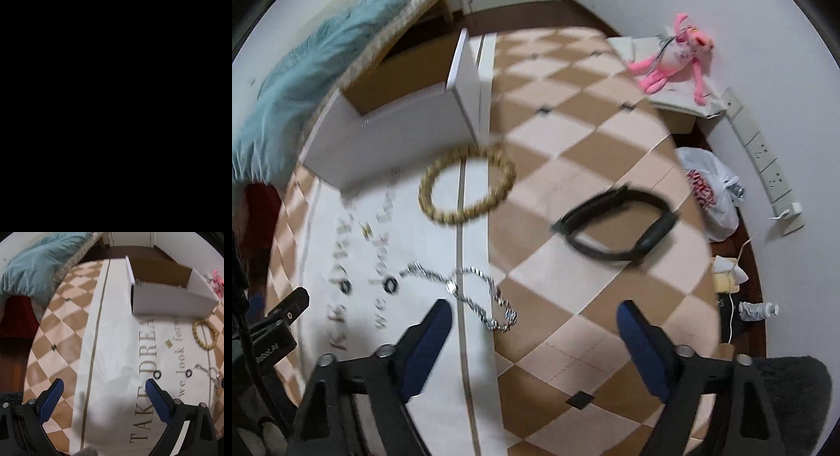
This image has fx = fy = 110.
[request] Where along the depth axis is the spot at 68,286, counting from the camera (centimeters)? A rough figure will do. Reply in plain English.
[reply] Close to 26 cm.
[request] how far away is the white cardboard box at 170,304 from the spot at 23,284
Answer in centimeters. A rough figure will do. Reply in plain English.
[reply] Roughly 40 cm in a straight line.
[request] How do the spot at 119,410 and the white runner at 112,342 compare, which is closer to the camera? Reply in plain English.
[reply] Going with the spot at 119,410.
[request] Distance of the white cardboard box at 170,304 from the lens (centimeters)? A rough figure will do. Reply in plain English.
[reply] Somewhere near 15 cm.
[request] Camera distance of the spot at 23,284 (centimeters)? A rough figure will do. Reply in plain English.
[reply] The camera is 20 cm from the spot at 23,284.
